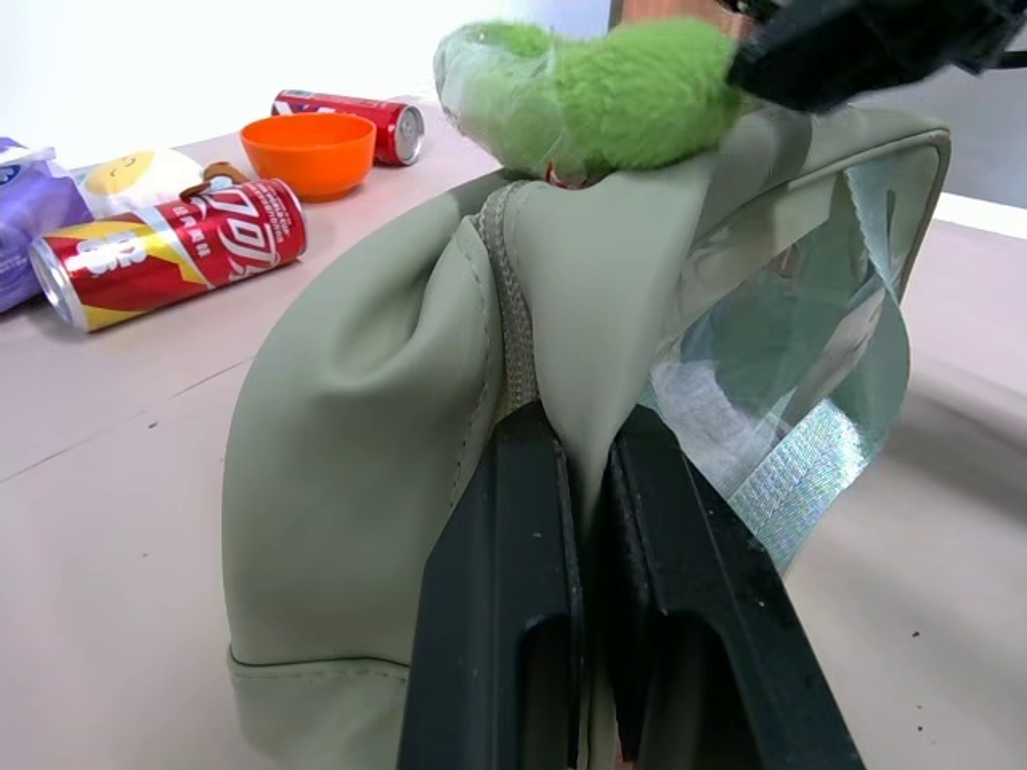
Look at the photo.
1. how wide the red can is?
My estimate is 5.5 centimetres.
2. longest dimension the red can
14.6 centimetres end to end.
